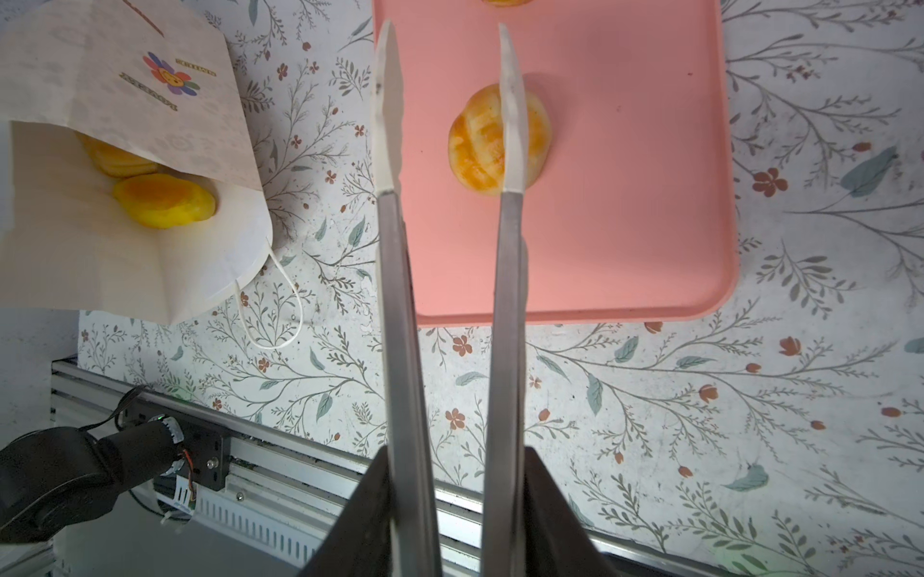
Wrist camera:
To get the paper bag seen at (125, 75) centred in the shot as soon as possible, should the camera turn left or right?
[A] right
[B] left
[B]

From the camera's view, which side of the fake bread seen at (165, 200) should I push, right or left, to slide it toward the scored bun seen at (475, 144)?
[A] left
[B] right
[A]

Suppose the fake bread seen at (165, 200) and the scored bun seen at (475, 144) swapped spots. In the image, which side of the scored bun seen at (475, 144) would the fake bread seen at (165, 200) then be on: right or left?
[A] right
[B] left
[A]

